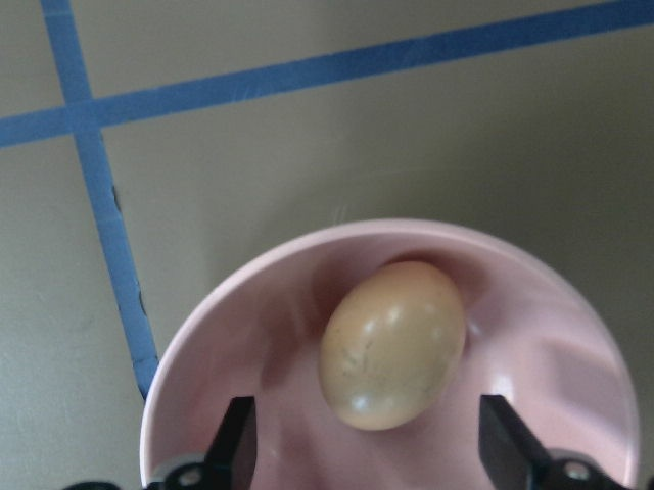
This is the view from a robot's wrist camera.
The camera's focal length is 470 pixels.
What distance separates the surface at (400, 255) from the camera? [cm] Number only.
14.7
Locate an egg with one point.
(393, 345)
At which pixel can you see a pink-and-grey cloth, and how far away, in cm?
Not in frame
